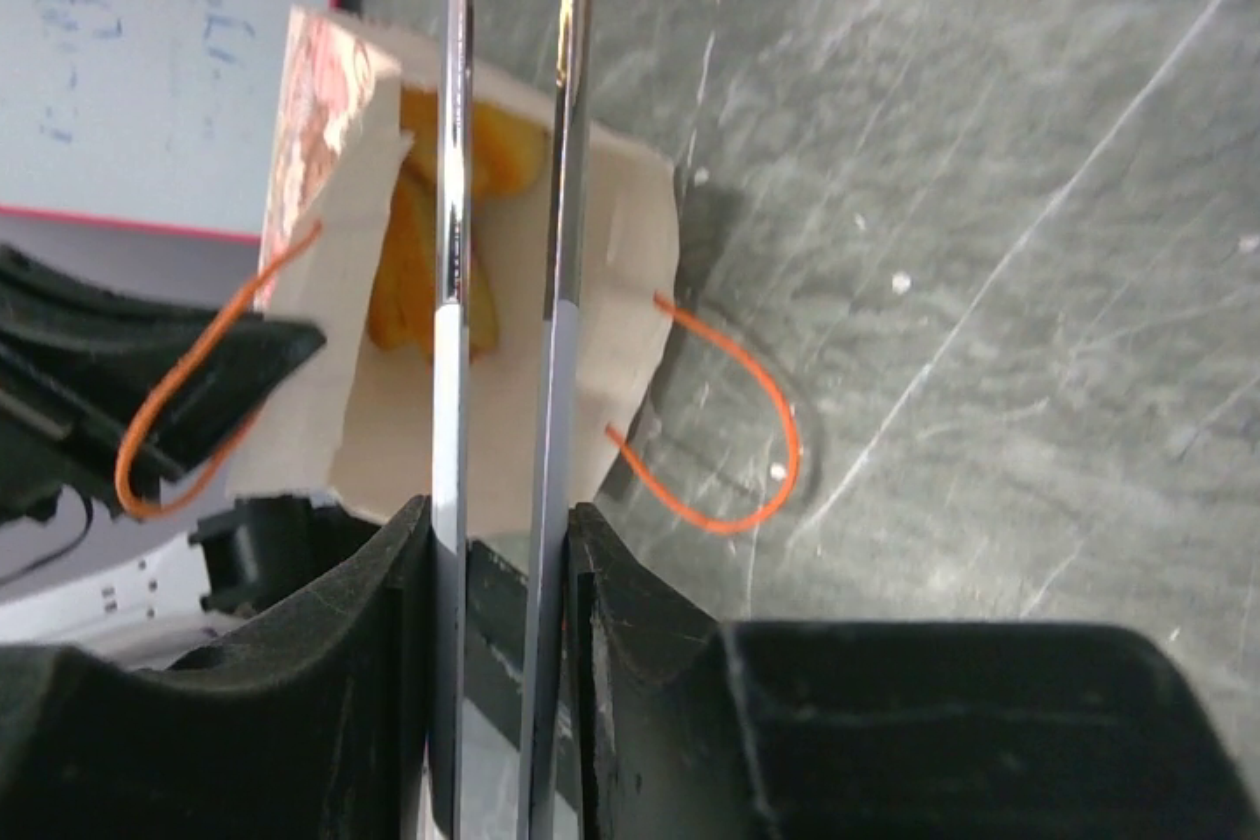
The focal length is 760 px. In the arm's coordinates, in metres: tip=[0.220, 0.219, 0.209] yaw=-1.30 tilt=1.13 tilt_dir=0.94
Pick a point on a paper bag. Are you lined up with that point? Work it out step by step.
Paper bag: pixel (340, 436)
Where the gripper would land if it went straight down: (971, 441)
Offset right in the picture ≈ -0.221 m
Offset up in the picture ≈ -0.008 m
Picture right, in the arm's axes = (cos(yaw), sin(yaw)) = (cos(-1.30), sin(-1.30)) = (0.267, -0.964)
Picture up, in the arm's axes = (-sin(yaw), cos(yaw)) = (0.964, 0.267)
Move = offset right · picture right + offset up · picture up = -0.221 · (0.267, -0.964) + (-0.008) · (0.964, 0.267) = (-0.067, 0.211) m
Goal = tip + move = (0.220, 0.219) + (-0.067, 0.211) = (0.153, 0.430) m
Length of the move = √((-0.067)² + 0.211²) = 0.221 m
Lined up (within 0.02 m)? 0.221 ≥ 0.02, so no
